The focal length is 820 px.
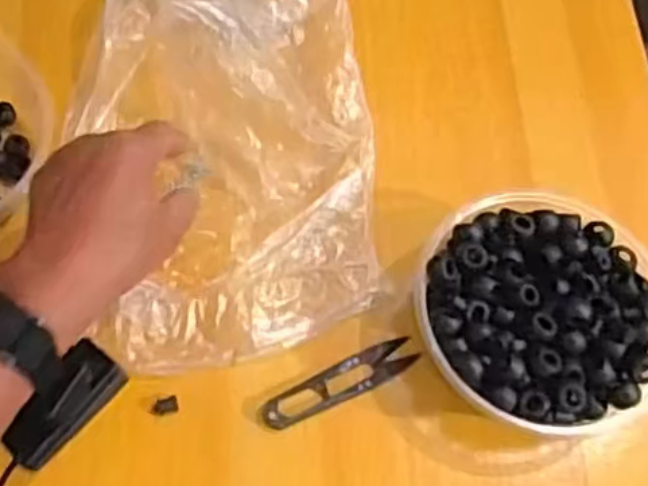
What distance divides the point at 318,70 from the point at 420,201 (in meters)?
0.116

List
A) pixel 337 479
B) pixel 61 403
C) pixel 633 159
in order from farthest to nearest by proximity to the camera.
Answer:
1. pixel 633 159
2. pixel 337 479
3. pixel 61 403

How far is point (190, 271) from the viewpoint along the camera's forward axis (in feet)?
1.751

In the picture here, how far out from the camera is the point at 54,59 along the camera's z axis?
0.584m

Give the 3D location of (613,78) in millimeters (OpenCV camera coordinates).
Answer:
(209, -121, 627)

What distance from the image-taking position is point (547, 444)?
0.524m

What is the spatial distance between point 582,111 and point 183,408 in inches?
13.87

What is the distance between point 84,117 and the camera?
0.552 meters

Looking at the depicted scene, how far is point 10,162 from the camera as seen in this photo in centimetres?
52.8

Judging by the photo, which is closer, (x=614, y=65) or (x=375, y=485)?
(x=375, y=485)

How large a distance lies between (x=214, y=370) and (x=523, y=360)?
0.180 metres

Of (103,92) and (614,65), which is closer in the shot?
(103,92)

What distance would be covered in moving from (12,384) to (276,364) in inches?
7.17

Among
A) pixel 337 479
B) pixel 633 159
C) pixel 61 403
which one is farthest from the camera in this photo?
pixel 633 159

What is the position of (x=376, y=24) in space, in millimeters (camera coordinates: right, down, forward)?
(39, -166, 622)

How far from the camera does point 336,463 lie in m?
0.506

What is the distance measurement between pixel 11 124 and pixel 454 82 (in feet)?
1.057

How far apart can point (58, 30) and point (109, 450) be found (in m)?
0.312

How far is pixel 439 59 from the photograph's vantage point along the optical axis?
61.8cm

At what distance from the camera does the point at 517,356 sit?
47.7 centimetres

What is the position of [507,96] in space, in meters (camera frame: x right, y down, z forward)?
(0.131, -0.107, 0.612)

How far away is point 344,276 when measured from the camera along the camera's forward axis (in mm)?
542

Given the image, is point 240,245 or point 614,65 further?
point 614,65
